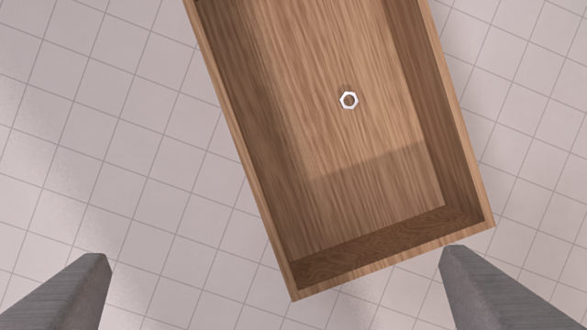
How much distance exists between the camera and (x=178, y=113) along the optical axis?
0.855 feet

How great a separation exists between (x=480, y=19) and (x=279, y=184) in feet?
0.516

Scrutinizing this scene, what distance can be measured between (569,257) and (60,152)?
32.0 cm

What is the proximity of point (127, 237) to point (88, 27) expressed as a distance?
123 millimetres

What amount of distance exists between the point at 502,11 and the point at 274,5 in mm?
138

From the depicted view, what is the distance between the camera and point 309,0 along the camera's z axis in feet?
0.850

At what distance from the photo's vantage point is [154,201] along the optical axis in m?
0.264

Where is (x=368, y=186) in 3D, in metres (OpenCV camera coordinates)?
(0.045, 0.013, 0.271)

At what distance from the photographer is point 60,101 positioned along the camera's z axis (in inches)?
10.02

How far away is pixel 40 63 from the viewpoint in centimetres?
25.2

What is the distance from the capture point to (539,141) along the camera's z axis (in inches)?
11.08

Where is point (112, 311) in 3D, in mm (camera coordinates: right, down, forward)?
(-108, 87, 267)

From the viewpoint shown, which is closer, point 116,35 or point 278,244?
point 278,244

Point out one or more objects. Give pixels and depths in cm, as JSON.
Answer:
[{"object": "nut", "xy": [353, 97], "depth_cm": 26.2}, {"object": "bin", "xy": [330, 155], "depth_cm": 26.7}]

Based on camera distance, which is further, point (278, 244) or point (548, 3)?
point (548, 3)

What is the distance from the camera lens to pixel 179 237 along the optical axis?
26.7 cm

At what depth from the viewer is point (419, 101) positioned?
25.8 centimetres

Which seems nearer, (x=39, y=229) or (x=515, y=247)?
(x=39, y=229)
